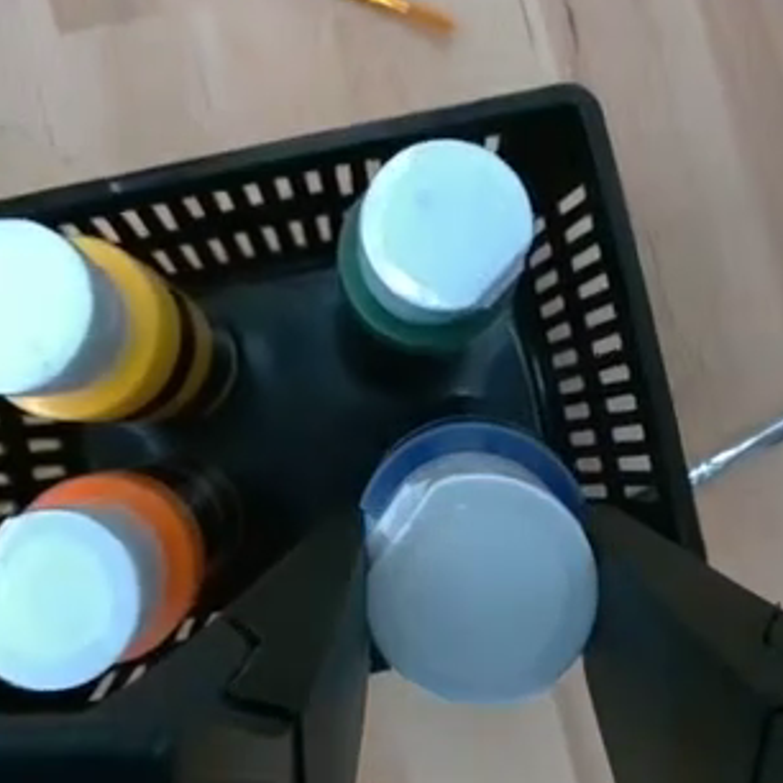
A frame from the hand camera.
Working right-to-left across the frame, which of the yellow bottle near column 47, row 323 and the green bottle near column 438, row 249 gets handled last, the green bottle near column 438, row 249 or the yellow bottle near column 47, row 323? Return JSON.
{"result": "the yellow bottle"}

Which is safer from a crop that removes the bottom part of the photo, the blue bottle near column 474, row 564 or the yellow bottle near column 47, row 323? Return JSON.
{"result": "the yellow bottle"}

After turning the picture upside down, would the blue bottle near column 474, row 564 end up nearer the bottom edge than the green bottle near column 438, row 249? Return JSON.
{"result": "no"}

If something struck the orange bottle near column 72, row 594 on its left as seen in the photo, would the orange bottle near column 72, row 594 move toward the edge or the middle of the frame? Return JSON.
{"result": "the middle"}

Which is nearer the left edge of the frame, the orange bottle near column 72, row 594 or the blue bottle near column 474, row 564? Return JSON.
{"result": "the orange bottle"}

